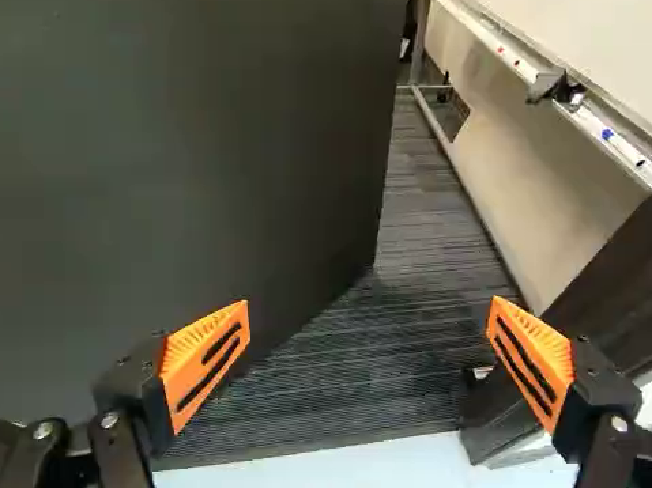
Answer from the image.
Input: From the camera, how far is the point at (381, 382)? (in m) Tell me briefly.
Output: It's 0.948 m away.
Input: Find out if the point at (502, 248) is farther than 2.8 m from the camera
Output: nope
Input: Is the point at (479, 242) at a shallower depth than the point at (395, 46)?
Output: nope
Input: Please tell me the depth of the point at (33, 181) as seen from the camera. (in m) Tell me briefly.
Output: 0.401 m, roughly.
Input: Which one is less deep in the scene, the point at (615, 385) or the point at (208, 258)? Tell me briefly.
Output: Pretty sure it's the point at (615, 385).
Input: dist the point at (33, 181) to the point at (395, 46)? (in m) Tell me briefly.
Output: It comes to 0.644 m.
